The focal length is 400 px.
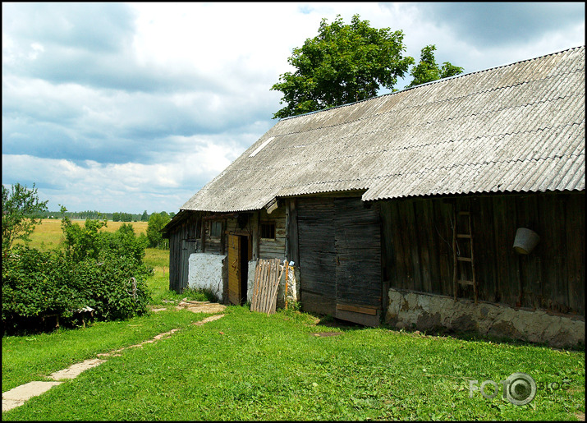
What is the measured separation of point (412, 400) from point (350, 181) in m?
5.54

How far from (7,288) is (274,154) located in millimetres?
8828

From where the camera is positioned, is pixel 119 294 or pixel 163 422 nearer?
pixel 163 422

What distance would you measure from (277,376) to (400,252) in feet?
13.3

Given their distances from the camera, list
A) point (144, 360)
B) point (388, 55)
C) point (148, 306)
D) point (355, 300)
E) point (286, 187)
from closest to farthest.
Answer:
point (144, 360) → point (355, 300) → point (286, 187) → point (148, 306) → point (388, 55)

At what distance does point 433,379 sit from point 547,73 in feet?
24.6

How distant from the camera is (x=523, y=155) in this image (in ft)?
22.6

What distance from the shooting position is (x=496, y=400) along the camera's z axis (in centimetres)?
449

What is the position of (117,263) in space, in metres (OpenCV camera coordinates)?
(-5.24, 1.54, 11.82)

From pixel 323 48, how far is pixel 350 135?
417 inches

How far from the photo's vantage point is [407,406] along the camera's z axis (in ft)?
14.6

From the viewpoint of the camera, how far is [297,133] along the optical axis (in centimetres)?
1505

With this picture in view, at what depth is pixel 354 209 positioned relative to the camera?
364 inches

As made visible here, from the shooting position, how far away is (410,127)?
405 inches

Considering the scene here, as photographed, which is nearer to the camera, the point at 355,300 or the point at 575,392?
the point at 575,392

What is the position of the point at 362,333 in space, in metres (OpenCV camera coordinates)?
(1.37, 2.44, 7.90)

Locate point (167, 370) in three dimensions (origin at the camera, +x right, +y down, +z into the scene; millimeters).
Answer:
(-1943, 2451, 6129)

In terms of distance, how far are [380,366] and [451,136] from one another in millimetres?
5524

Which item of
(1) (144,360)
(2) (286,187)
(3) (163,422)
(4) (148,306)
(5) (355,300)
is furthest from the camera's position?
(4) (148,306)

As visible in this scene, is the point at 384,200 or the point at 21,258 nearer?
the point at 384,200

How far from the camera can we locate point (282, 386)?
202 inches

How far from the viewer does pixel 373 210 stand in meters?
8.82

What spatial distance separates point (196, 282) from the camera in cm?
1534
